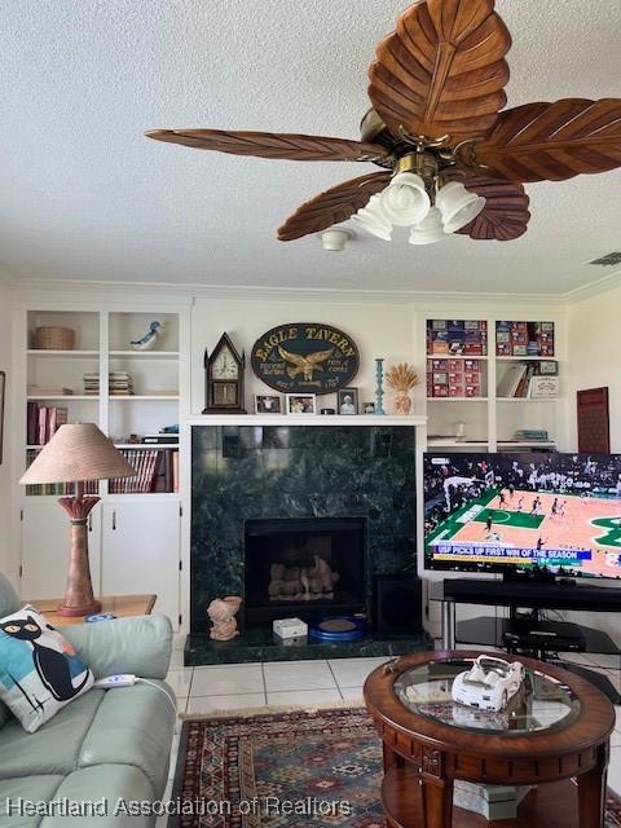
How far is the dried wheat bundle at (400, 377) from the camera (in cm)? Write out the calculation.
Edge pixels: (385, 378), (419, 378)
Physical size ≈ 24.7 cm
Apparent size = 419 - 385 = 34 px
Focal length ≈ 590 px
Depth = focal length * physical size / apparent size = 590 * 24.7 / 34 = 428.6 cm
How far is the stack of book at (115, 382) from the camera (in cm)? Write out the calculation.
Edge pixels: (83, 383), (132, 383)
Physical size ≈ 34.8 cm
Apparent size = 132 - 83 = 49 px
Depth = focal length * physical size / apparent size = 590 * 34.8 / 49 = 419.0 cm
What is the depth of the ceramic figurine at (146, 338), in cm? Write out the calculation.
Edge pixels: (133, 348), (161, 322)
Physical size ≈ 27.3 cm
Apparent size = sqrt((161 - 133)^2 + (348 - 322)^2) = 38 px
Depth = focal length * physical size / apparent size = 590 * 27.3 / 38 = 423.9 cm
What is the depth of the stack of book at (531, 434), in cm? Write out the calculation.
Edge pixels: (513, 435), (548, 435)
Physical size ≈ 27.5 cm
Apparent size = 548 - 513 = 35 px
Depth = focal length * physical size / apparent size = 590 * 27.5 / 35 = 463.6 cm
